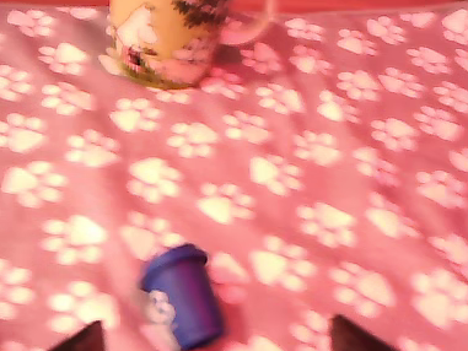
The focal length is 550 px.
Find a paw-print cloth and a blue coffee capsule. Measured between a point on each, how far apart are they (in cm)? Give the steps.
Paw-print cloth: at (409, 220), depth ≈ 33.2 cm
Blue coffee capsule: at (183, 296), depth ≈ 25.0 cm
Difference in the image plane ≈ 13.8 cm
Depth difference = 33.2 - 25.0 = 8.2 cm
Total distance = √(difference in the image plane² + depth difference²) = √(13.8² + 8.2²) = 16.1 cm
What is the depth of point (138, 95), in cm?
37.1
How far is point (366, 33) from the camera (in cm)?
45.9
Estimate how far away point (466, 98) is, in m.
0.422
